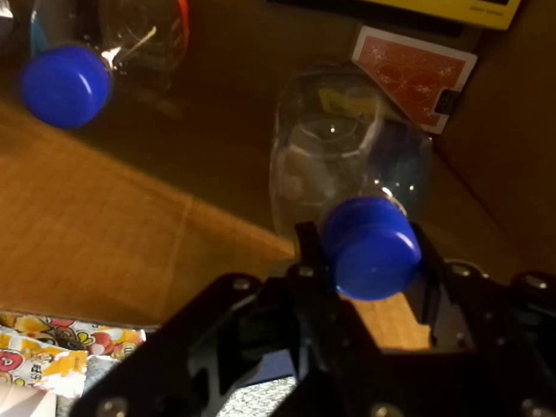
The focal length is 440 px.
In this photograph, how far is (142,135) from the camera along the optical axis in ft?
0.824

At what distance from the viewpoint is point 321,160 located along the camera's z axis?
18.2cm

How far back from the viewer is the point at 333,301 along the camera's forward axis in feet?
0.349

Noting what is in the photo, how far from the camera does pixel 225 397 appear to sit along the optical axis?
0.363 ft

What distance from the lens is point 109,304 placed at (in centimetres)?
14.2

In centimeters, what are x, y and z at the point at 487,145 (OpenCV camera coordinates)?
(14.6, -4.4, 30.8)

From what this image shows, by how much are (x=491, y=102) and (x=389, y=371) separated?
0.951 feet

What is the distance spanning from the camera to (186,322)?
0.103 metres

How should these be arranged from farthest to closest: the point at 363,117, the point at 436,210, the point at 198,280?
the point at 436,210, the point at 363,117, the point at 198,280

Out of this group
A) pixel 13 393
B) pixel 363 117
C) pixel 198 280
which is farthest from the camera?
pixel 13 393

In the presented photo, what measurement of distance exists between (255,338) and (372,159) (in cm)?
9.3

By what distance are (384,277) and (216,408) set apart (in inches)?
2.62

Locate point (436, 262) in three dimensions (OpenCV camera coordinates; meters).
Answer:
(0.049, 0.017, 0.137)

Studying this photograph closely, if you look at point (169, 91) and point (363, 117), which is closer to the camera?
point (363, 117)

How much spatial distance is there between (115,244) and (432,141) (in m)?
0.285

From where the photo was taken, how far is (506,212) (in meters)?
0.271

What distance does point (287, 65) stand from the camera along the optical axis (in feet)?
1.122

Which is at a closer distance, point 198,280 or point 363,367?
point 363,367

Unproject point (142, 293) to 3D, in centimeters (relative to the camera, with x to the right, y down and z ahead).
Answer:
(-4.6, 2.9, 15.1)

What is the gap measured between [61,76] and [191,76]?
18.5 cm

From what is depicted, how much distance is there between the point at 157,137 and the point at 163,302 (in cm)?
13.0

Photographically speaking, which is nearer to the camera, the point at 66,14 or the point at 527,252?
the point at 66,14

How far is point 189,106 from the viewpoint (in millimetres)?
310
